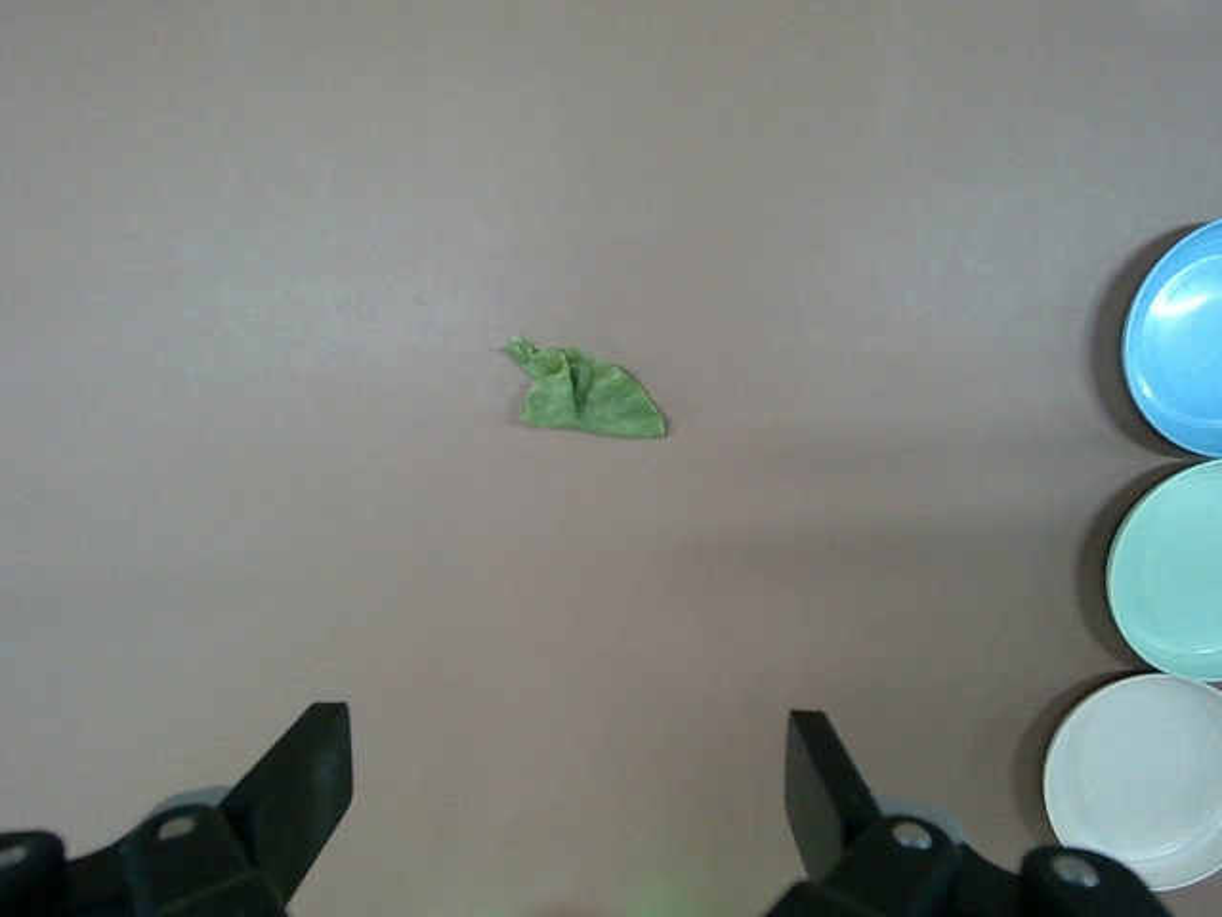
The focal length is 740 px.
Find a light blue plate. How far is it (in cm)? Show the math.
Position in the image: (1173, 329)
Edge pixels: (1172, 249), (1172, 440)
Apparent span = 440 − 249 = 191 px
Actual span ≈ 15.7 cm
Distance from the camera = focal length × actual span / apparent span = 740 × 15.7 / 191 = 60.8 cm
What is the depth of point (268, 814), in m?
0.12
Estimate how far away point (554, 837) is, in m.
0.68
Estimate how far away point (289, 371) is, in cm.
61.6
